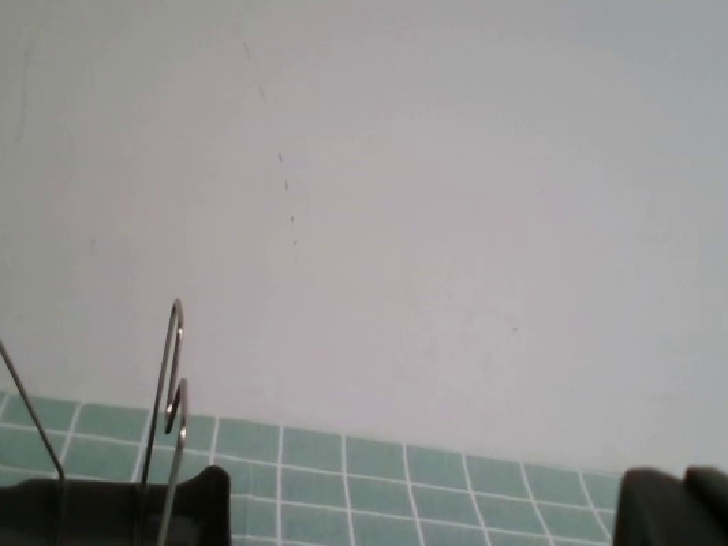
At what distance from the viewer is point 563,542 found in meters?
0.59

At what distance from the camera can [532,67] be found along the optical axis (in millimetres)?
545

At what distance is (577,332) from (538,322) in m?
0.03

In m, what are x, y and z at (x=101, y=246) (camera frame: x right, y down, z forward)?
(-0.176, -0.018, 0.555)

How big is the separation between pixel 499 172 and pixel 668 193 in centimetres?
12.4

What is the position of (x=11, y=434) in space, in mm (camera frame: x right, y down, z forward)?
(-235, 108, 548)

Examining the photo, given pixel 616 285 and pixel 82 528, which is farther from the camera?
pixel 616 285

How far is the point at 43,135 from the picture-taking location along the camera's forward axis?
521mm

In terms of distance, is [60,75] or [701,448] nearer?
[60,75]

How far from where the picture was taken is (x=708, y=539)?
9.3cm

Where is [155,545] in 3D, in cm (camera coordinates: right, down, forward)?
(-12.4, 16.2, 48.6)

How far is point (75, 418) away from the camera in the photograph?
1.906 ft

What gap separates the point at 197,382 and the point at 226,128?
0.632ft

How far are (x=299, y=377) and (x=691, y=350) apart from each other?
30.5cm

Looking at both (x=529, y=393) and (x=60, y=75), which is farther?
(x=529, y=393)

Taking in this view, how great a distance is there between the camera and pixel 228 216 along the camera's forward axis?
56.0 cm

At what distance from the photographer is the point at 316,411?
63.4 centimetres

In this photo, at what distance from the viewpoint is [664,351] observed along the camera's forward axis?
2.133 feet

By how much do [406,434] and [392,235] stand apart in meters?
0.17

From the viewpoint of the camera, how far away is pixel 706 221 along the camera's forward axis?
0.61 m

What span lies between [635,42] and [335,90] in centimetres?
19.6
